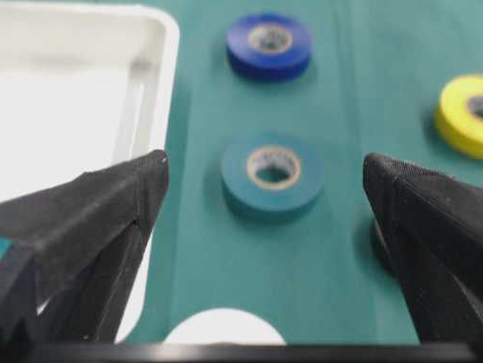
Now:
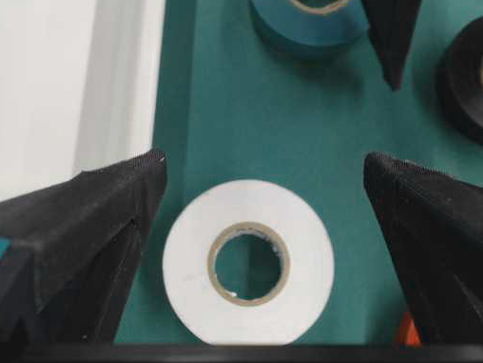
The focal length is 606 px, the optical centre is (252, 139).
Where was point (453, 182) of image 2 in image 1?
on the gripper
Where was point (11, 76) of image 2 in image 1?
hidden
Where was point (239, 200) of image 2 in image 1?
[221, 324]
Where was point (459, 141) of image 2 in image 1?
[395, 280]
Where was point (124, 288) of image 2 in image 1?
on the gripper
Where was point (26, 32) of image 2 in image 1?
hidden
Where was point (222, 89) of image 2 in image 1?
[204, 248]
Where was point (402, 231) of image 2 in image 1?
on the gripper
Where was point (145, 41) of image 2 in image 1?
hidden
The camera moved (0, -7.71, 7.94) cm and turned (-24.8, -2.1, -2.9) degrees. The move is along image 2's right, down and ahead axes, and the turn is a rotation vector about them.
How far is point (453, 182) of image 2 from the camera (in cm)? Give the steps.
In image 1: it moves with the camera, so can't triangulate
Depth by eye ≈ 12.9 cm
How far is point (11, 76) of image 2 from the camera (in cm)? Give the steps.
In image 1: hidden, so can't triangulate
Depth by eye ≈ 30.3 cm
